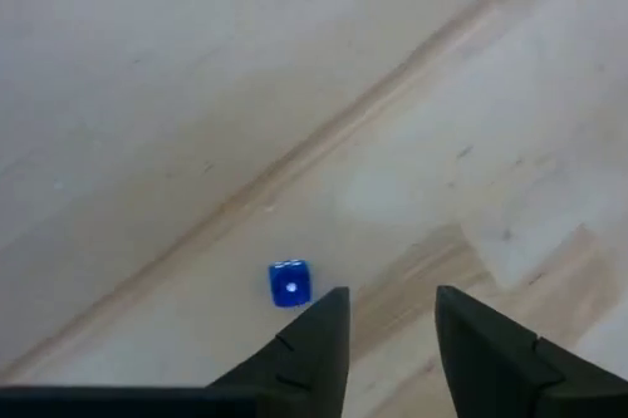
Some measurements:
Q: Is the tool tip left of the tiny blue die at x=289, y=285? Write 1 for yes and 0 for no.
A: 0
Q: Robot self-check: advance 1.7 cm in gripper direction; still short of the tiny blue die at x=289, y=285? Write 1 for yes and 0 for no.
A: 1
